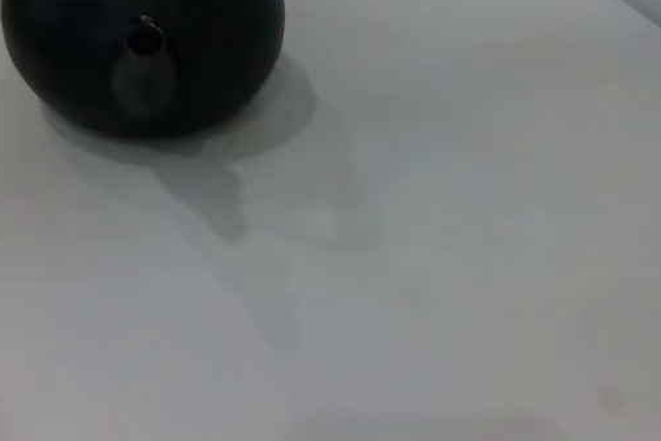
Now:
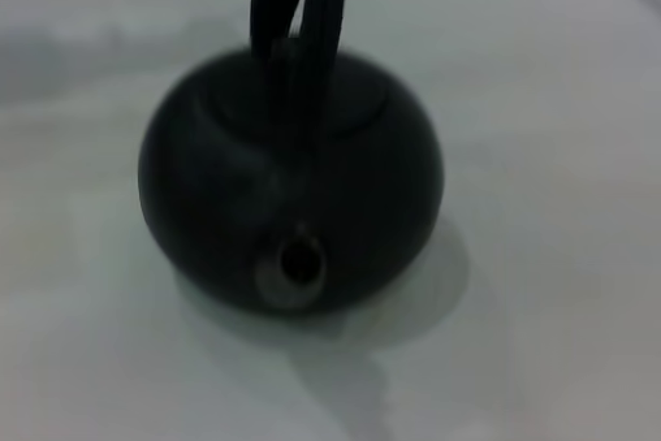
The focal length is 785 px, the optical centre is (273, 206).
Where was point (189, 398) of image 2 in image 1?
[66, 209]
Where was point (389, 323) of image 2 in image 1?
[245, 144]
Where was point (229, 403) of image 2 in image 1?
[103, 211]
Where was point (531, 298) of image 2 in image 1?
[366, 118]
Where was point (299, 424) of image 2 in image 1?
[166, 221]
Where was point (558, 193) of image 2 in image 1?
[392, 40]
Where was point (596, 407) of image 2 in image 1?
[417, 190]
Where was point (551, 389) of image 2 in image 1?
[380, 180]
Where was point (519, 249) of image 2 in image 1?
[358, 83]
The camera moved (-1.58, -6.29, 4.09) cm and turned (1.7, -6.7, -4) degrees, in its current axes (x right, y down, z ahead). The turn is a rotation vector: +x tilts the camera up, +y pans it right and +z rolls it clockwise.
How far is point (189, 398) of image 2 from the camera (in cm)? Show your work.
Match in image 1: (66, 209)
Lens distortion: small
With the camera's turn undone = (66, 209) rotated by (-1.7, 6.7, 4) degrees = (161, 221)
Shift in y = 221 - 398 = -177 px
Pixels from centre = 221 - 206 = 15 px
Depth = (focal length * move down - pixels from centre * move ahead) / shift = (785 * (-6.29) - 15 * 4.09) / (-177) = (-4937.65 - 61.35) / (-177) = -4999 / (-177) = 28.2 cm
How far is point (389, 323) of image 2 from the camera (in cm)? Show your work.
Match in image 1: (245, 144)
Lens distortion: small
With the camera's turn undone = (245, 144) rotated by (-1.7, 6.7, 4) degrees = (340, 169)
Shift in y = 169 - 323 = -154 px
Pixels from centre = 169 - 206 = -37 px
Depth = (focal length * move down - pixels from centre * move ahead) / shift = (785 * (-6.29) - (-37) * 4.09) / (-154) = (-4937.65 - (-151.33)) / (-154) = -4786.32 / (-154) = 31.1 cm
